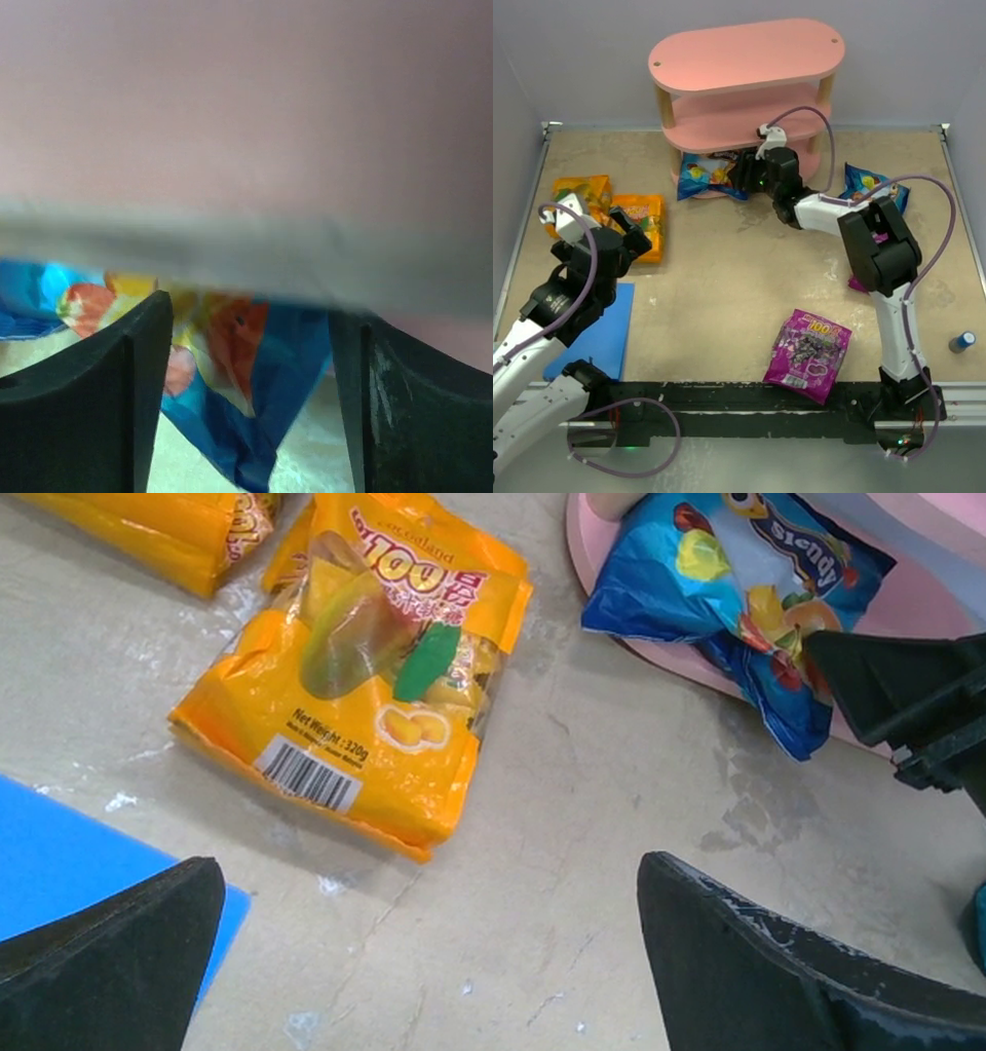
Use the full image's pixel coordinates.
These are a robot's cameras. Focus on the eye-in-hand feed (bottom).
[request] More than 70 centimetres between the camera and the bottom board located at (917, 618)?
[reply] no
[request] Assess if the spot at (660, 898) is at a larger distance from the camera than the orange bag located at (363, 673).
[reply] no
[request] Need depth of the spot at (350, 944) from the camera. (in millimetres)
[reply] About 336 millimetres.
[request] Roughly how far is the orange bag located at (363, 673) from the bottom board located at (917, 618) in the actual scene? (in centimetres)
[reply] My estimate is 48 centimetres.
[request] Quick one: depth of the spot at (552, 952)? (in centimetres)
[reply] 38 centimetres or so.
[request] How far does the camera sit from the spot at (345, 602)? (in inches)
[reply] Around 12 inches.
